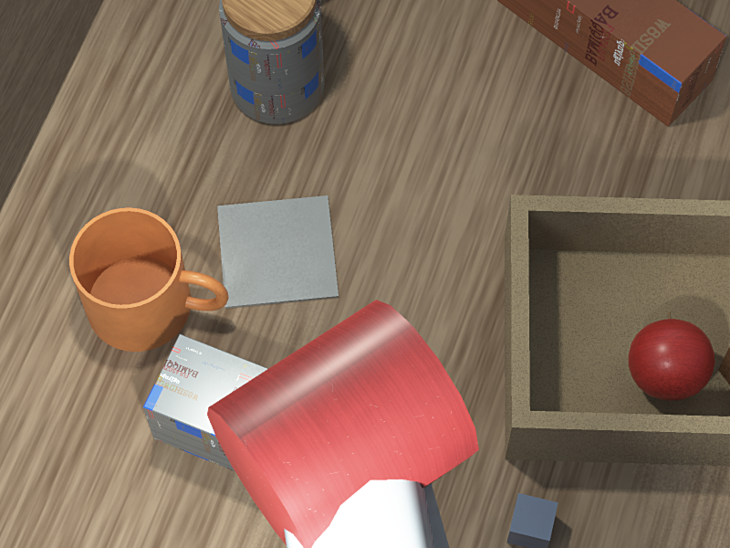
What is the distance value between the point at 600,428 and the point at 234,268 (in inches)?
13.51

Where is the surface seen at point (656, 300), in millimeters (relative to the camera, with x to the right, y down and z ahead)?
(243, 22, 1453)

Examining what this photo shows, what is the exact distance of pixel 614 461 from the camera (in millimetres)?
1394

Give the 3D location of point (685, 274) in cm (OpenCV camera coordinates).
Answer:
(26.9, 0.0, 146.3)

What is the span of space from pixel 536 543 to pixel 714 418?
168mm

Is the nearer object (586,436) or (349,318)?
(349,318)

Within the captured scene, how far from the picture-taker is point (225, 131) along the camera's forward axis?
1526 mm

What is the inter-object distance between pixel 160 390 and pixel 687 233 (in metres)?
0.451

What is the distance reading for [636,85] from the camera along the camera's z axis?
1513 mm

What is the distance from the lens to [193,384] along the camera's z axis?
1347mm

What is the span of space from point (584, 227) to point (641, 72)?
6.19 inches

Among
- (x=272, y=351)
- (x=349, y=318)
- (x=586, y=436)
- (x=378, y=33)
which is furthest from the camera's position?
(x=378, y=33)

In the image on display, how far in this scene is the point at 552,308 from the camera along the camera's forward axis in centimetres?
145.0

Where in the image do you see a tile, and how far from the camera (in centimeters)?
(277, 251), 147.3 centimeters

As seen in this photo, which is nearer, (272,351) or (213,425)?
(213,425)

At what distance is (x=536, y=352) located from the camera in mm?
1434

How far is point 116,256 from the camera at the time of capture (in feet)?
4.786

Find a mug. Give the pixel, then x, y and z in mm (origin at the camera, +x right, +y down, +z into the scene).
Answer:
(134, 273), at (-194, 0, 1464)

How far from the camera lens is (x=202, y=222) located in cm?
148.9
